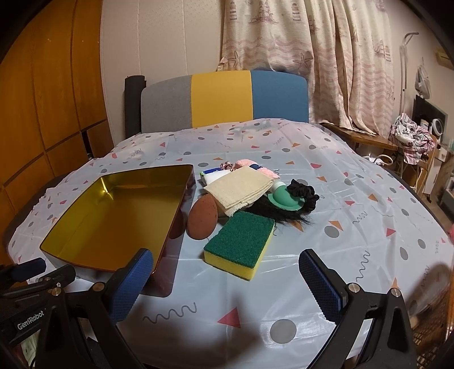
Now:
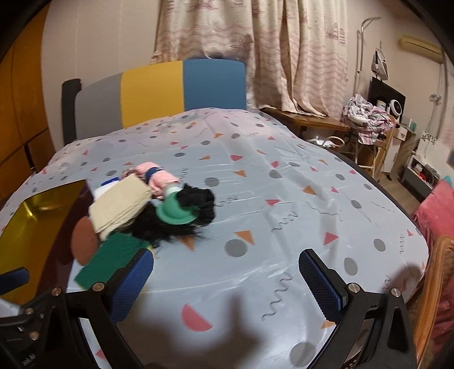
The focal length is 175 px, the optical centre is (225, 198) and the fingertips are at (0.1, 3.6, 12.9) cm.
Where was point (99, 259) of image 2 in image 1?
[232, 231]
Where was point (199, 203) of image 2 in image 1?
[308, 195]
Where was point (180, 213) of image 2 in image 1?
[291, 202]
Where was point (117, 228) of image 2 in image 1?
[243, 207]
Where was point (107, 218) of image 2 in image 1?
[235, 197]
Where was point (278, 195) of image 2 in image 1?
[353, 198]
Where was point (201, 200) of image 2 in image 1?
[309, 193]
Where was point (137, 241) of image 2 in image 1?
[265, 218]
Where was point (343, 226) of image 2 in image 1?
[397, 226]
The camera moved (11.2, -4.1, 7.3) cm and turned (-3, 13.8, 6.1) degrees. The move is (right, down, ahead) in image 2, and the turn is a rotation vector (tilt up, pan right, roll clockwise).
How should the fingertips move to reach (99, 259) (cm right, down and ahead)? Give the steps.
In image 1: (232, 231)
Lens distortion: too large to triangulate
Depth by eye ≈ 16.8 cm
Right of the camera ≈ -15.9 cm
Down from the camera ≈ 7.7 cm
From the fingertips = (right, down, depth) - fingertips = (-15.9, 7.7, 16.8) - (0.1, 3.6, 12.9) = (-16.0, 4.1, 3.9) cm
Between the fingers? no
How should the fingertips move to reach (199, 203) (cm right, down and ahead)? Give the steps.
In image 1: (308, 195)
Lens distortion: too large to triangulate
Depth by eye ≈ 25.2 cm
Right of the camera = (x - centre x) * depth / focal length = (199 - 225) * 25.2 / 175 = -3.7 cm
Down from the camera = (y - centre y) * depth / focal length = (203 - 198) * 25.2 / 175 = 0.7 cm
From the fingertips = (right, down, depth) - fingertips = (-3.7, 0.7, 25.2) - (0.1, 3.6, 12.9) = (-3.8, -2.9, 12.3) cm
Between the fingers? no
